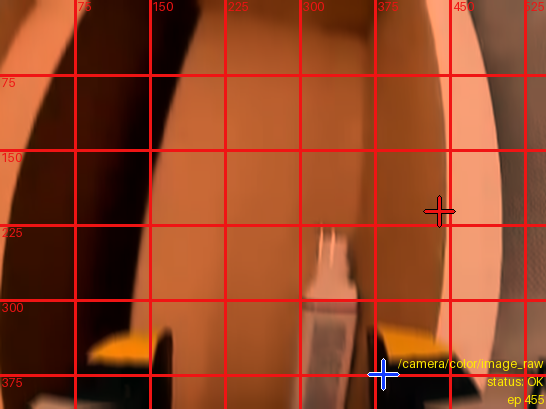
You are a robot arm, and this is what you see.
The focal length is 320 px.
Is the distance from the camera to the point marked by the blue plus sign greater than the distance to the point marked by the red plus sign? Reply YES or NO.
NO.
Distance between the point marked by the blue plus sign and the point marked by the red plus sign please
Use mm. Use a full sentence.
distance from the point marked by the blue plus sign to the point marked by the red plus sign is roughly 60 millimeters
